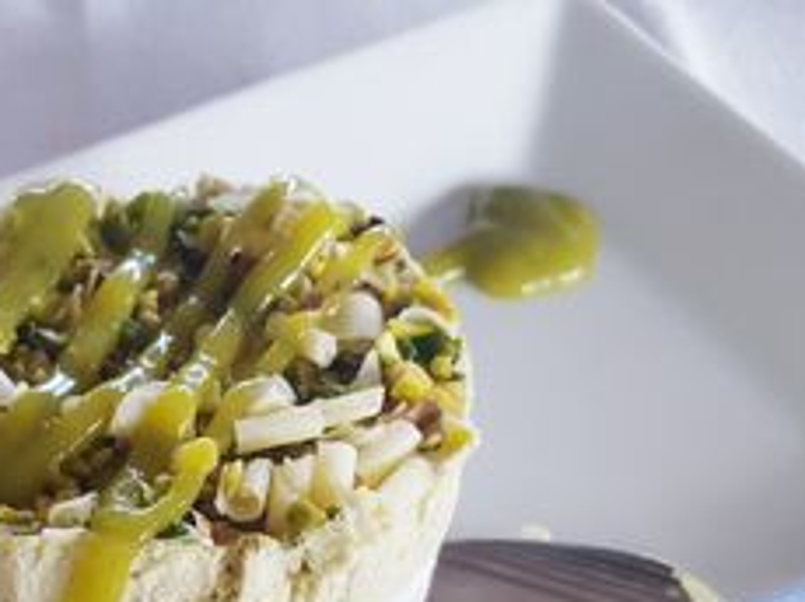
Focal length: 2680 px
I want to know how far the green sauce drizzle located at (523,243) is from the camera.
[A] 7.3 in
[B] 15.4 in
[B] 15.4 in
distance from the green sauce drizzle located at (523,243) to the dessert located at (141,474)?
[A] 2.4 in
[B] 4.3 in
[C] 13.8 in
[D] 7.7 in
[B] 4.3 in
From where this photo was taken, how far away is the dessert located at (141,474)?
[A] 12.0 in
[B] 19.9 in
[A] 12.0 in
